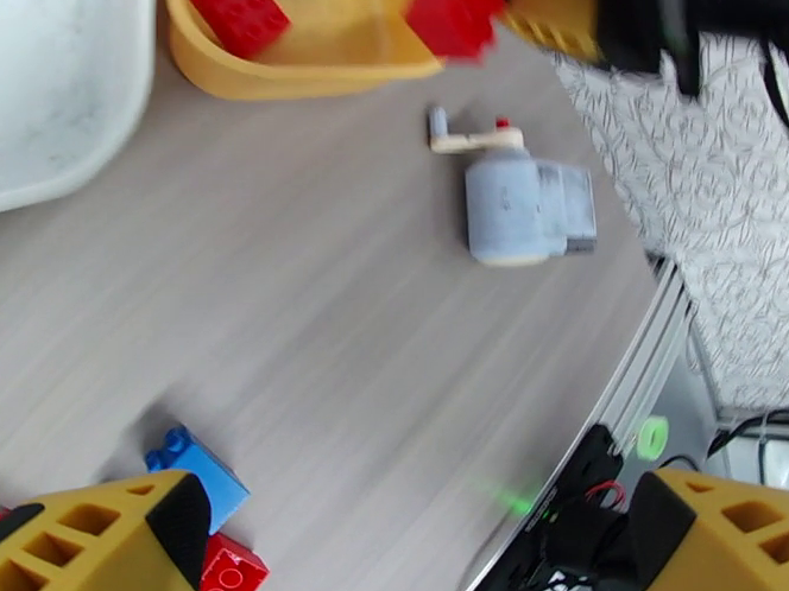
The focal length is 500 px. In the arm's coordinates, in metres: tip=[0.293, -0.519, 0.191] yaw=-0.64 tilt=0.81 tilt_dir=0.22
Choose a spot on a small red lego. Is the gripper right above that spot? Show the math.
Small red lego: pixel (223, 579)
Where the gripper would land: (211, 400)
Offset right in the image ≈ -0.005 m (as if seen from straight overhead; perspective puts the point's pixel right of the landing spot)
Offset up in the image ≈ -0.097 m
Image right, in the arm's axes = (cos(yaw), sin(yaw)) = (cos(-0.64), sin(-0.64)) = (0.802, -0.597)
Image up, in the arm's axes = (-sin(yaw), cos(yaw)) = (0.597, 0.802)
Move = offset right × image right + offset up × image up = -0.005 × (0.802, -0.597) + (-0.097) × (0.597, 0.802) = (-0.062, -0.075) m
Target = tip + move = (0.293, -0.519) + (-0.062, -0.075) = (0.231, -0.594) m
Distance to move = √((-0.062)² + (-0.075)²) = 0.097 m
Lined up (within 0.02 m)? 0.097 ≥ 0.02, so no
